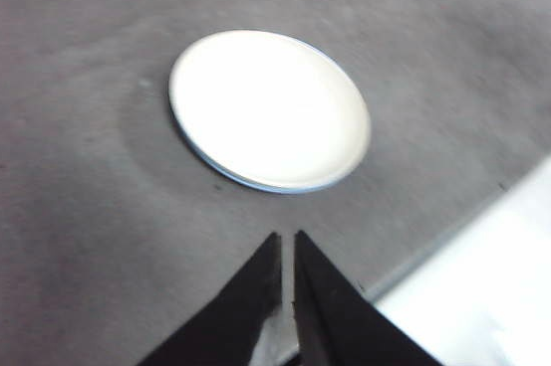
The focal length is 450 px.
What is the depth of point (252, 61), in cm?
50.6
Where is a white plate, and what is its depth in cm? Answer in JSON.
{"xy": [269, 108], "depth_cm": 48.3}
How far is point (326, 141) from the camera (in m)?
0.473
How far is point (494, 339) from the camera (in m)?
0.409
